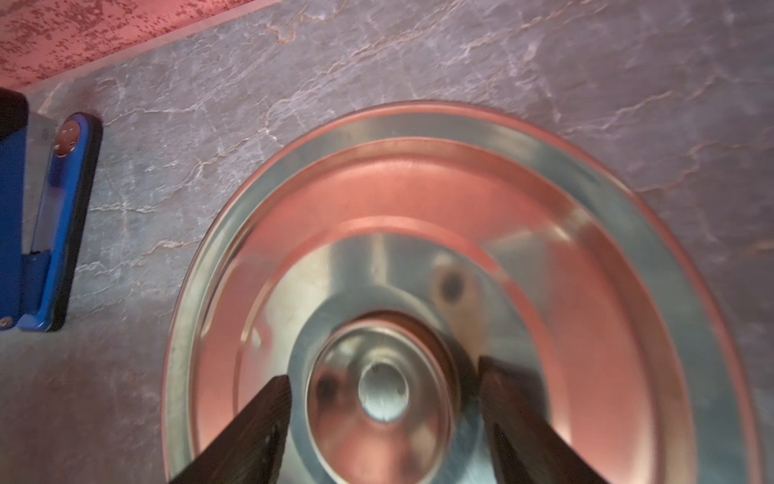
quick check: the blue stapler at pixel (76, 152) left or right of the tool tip left
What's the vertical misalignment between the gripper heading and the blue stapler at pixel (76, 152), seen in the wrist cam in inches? 2 inches up
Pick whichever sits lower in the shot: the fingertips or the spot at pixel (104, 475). the spot at pixel (104, 475)
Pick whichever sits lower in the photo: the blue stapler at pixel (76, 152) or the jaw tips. the jaw tips
